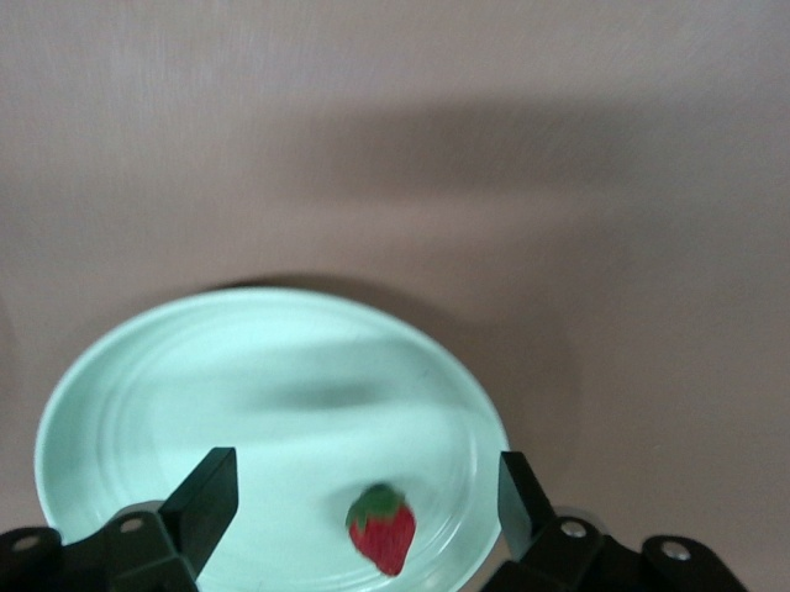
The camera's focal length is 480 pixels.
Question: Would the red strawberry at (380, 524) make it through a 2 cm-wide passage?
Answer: Nope

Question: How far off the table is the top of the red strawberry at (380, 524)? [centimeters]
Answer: 2.5 cm

